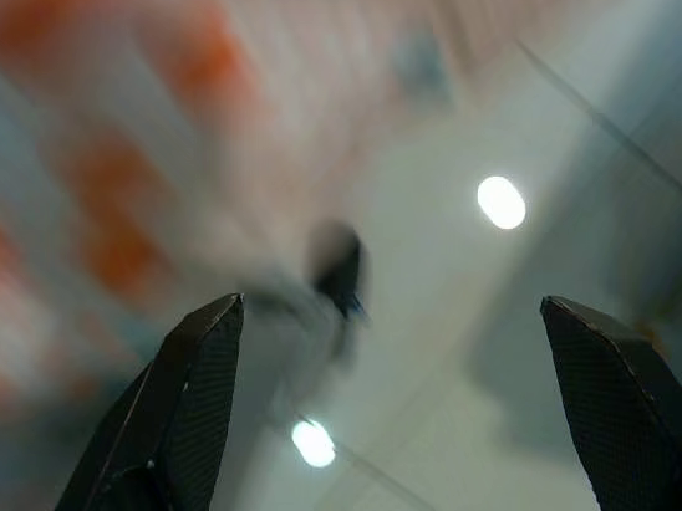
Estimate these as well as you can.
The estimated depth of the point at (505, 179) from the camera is 0.600 m.
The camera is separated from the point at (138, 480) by 0.069 m.
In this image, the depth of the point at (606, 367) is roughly 0.086 m.
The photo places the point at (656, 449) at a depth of 0.071 m.
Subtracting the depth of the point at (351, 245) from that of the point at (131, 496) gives -0.517 m.
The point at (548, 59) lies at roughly 0.580 m from the camera.
